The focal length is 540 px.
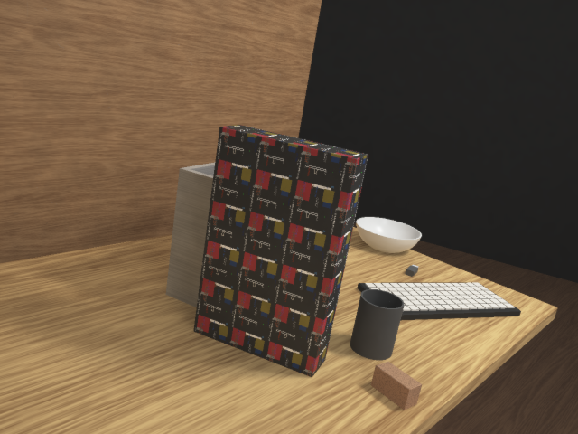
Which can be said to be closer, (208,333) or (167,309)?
(208,333)

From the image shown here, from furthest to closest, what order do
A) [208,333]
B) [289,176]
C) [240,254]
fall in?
[208,333] > [240,254] > [289,176]

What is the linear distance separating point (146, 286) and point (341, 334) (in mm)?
343

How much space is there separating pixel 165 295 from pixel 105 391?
27.6cm

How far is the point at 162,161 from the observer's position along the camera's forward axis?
1250 mm

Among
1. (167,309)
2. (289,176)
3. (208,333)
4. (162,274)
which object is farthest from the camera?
(162,274)

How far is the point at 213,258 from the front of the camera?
0.777 meters

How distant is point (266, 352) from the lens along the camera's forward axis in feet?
2.541

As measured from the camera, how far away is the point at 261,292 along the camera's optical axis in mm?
758

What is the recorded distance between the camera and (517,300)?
116.3 centimetres

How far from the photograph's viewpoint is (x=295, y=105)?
5.044ft

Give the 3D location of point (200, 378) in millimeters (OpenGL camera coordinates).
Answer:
(-116, -210, -710)

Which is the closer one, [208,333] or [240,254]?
[240,254]

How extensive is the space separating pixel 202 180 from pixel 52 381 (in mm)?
349

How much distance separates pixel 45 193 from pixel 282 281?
583mm

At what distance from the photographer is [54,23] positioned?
3.203 feet

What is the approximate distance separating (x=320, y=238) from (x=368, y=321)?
188 mm

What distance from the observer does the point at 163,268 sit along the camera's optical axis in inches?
40.03

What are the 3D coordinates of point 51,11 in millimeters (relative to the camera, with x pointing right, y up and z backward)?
(-421, 365, -966)

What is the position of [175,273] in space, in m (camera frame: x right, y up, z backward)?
(-0.188, -0.094, -0.901)

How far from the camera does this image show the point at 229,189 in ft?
2.440

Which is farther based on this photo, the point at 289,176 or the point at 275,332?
the point at 275,332

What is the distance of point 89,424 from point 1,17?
693 mm
